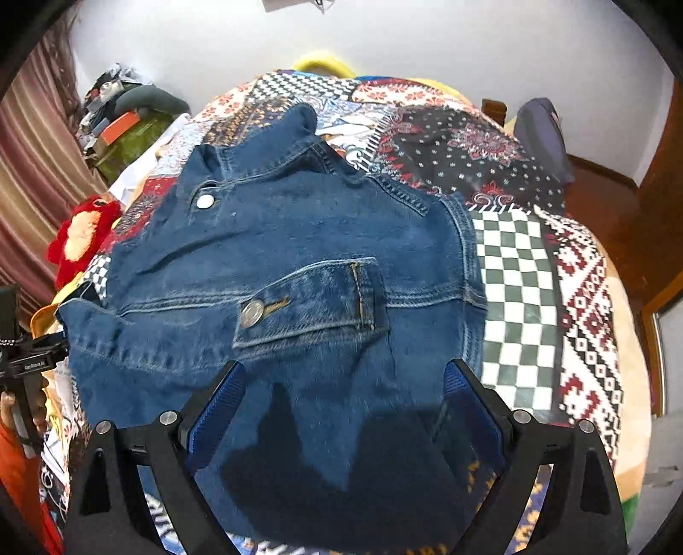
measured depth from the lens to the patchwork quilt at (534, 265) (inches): 6.8
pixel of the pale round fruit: Not visible.
